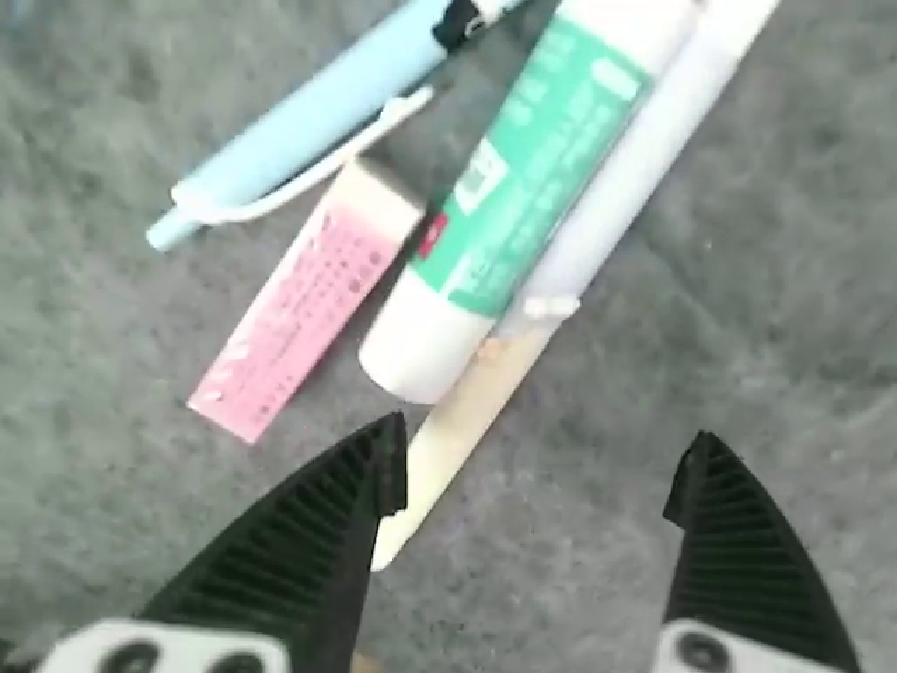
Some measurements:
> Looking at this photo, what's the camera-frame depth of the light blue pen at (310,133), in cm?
11.8 centimetres.
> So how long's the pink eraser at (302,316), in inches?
2.3 inches.
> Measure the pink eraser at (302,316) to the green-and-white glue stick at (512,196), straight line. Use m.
0.046 metres.
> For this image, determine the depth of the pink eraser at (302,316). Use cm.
12.1 centimetres.
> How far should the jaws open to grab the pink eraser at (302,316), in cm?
1.6 centimetres.
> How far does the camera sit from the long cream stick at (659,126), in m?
0.111 metres.
